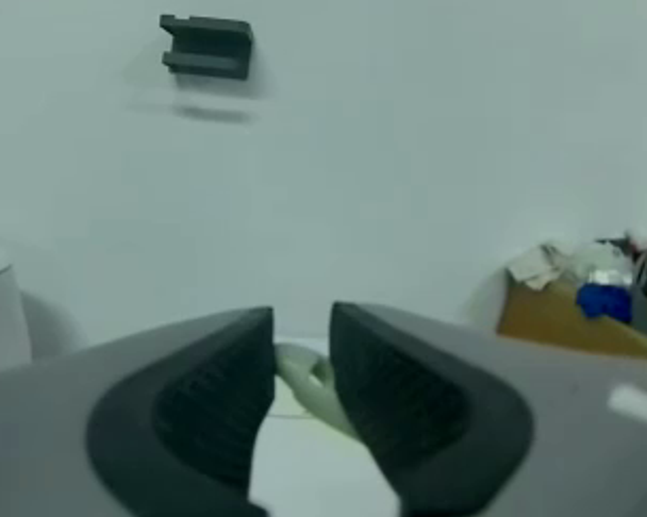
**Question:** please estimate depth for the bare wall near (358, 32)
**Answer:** Estimated at 54.2 centimetres.

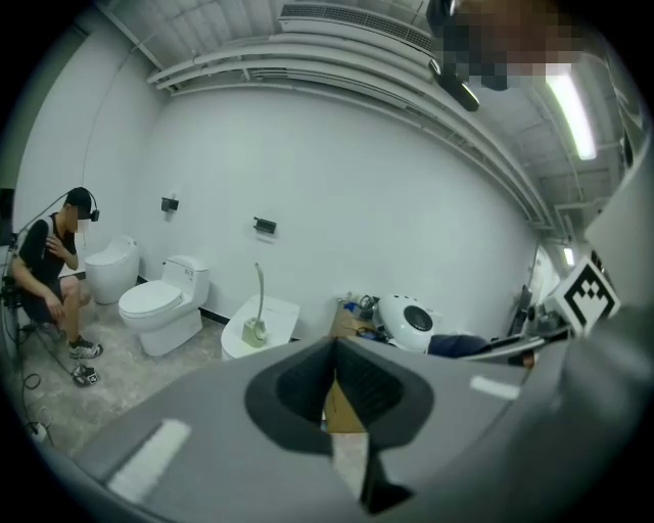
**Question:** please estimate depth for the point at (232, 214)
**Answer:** Estimated at 121.6 centimetres.

